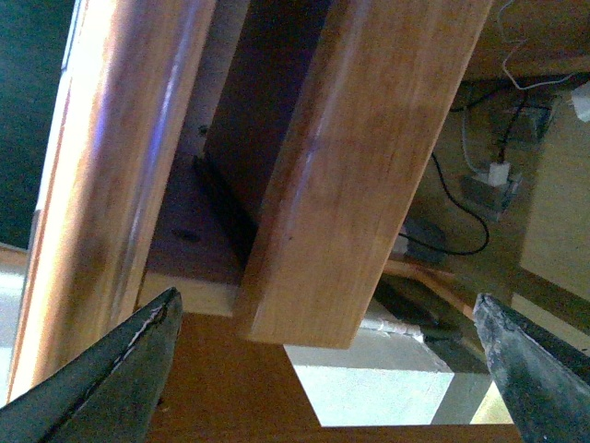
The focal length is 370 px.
TCP vertical move in camera frame for the tray seen at (359, 167): Up.
range to the tray seen at (359, 167): 12.2 centimetres.
side shift to align with the tray seen at (359, 167): 1.3 centimetres to the right.
